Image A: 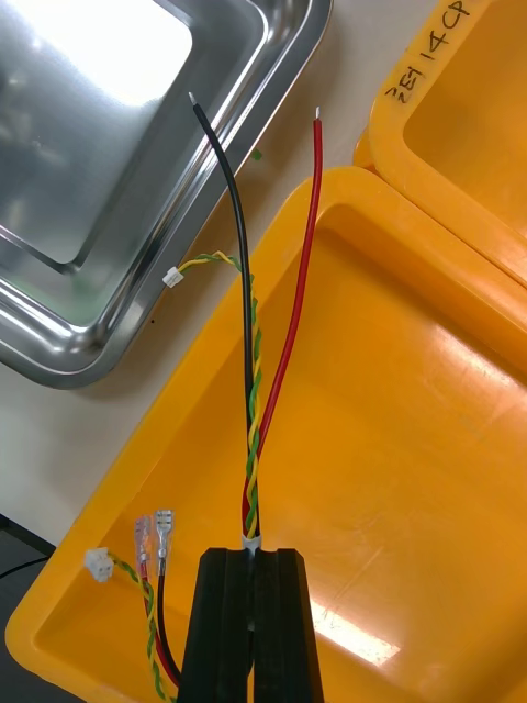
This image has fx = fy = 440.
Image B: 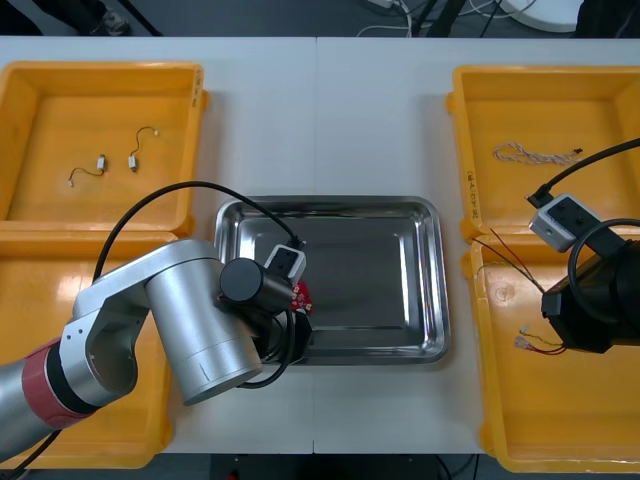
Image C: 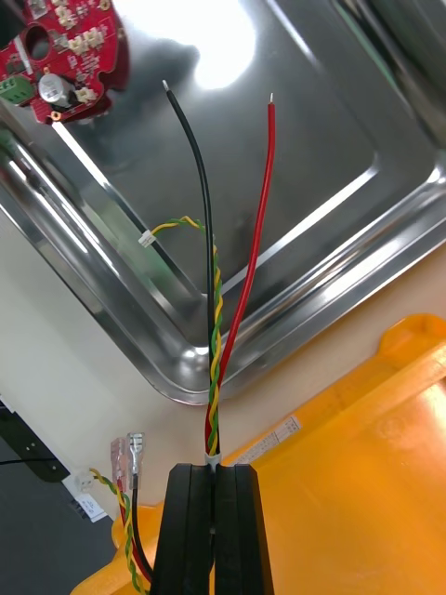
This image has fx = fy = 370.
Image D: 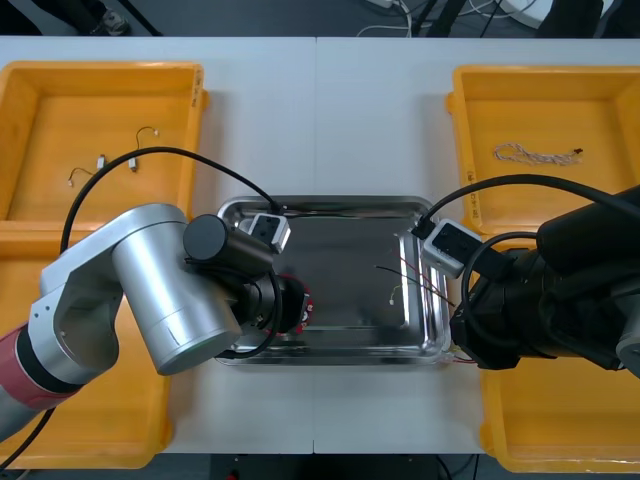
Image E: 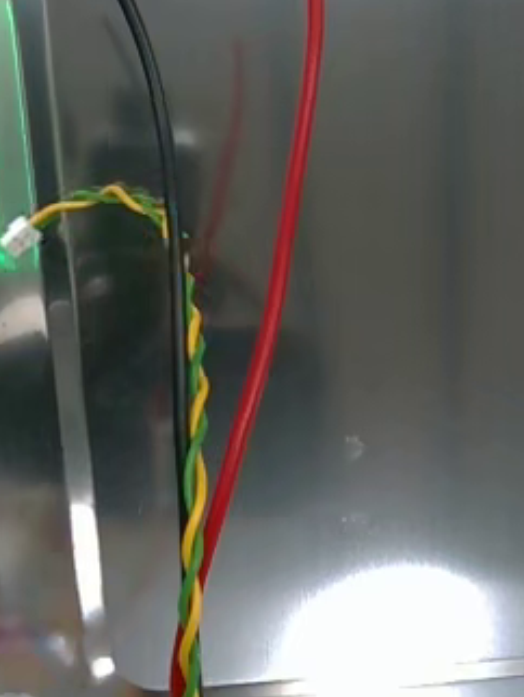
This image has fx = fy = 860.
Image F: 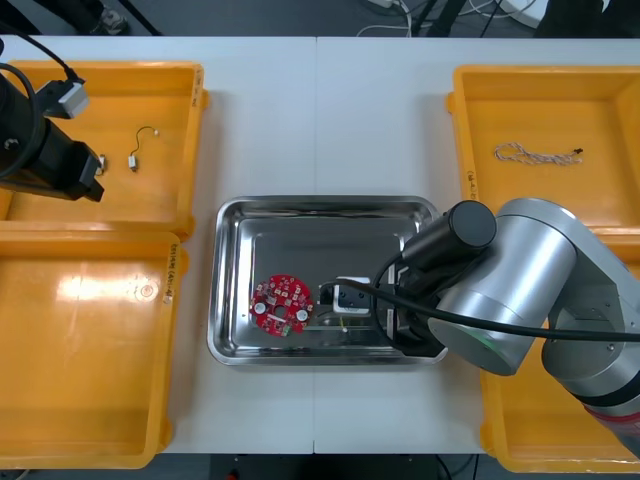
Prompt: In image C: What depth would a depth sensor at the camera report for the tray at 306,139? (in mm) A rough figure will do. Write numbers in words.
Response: two hundred thirty millimetres

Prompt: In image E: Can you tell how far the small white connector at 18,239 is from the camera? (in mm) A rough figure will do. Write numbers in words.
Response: one hundred fifty millimetres

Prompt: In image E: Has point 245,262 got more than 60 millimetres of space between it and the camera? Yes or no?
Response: yes

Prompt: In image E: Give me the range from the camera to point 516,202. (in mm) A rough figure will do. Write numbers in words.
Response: one hundred fifty-nine millimetres

